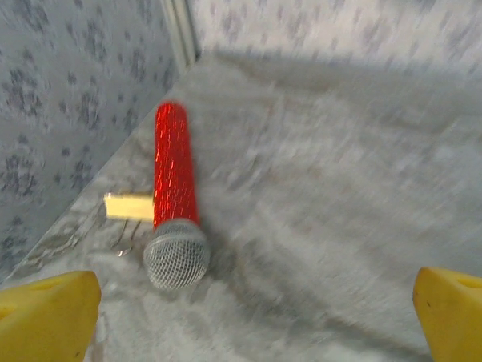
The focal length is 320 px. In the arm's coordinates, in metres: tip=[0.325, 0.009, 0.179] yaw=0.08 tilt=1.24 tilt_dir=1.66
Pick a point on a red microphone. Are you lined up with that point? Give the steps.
Red microphone: pixel (174, 170)
Going straight down, the gripper lands: below the image
Error right in the image ~ -0.083 m
Error up in the image ~ 0.174 m
Image right, in the arm's axes = (cos(yaw), sin(yaw)) = (cos(0.08), sin(0.08)) = (0.997, 0.080)
Image up, in the arm's axes = (-sin(yaw), cos(yaw)) = (-0.080, 0.997)
Move = error right * image right + error up * image up = -0.083 * (0.997, 0.080) + 0.174 * (-0.080, 0.997) = (-0.097, 0.167) m
New position = tip + move = (0.325, 0.009) + (-0.097, 0.167) = (0.228, 0.176) m
Distance to move = sqrt((-0.097)**2 + 0.167**2) = 0.193 m
Lined up (within 0.02 m)? 0.193 >= 0.02, so no
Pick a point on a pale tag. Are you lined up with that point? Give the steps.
Pale tag: pixel (128, 207)
Going straight down, the gripper lands: below the image
Error right in the image ~ -0.127 m
Error up in the image ~ 0.146 m
Image right, in the arm's axes = (cos(yaw), sin(yaw)) = (cos(0.08), sin(0.08)) = (0.997, 0.080)
Image up, in the arm's axes = (-sin(yaw), cos(yaw)) = (-0.080, 0.997)
Move = error right * image right + error up * image up = -0.127 * (0.997, 0.080) + 0.146 * (-0.080, 0.997) = (-0.138, 0.135) m
New position = tip + move = (0.325, 0.009) + (-0.138, 0.135) = (0.187, 0.144) m
Distance to move = sqrt((-0.138)**2 + 0.135**2) = 0.193 m
Lined up (within 0.02 m)? 0.193 >= 0.02, so no
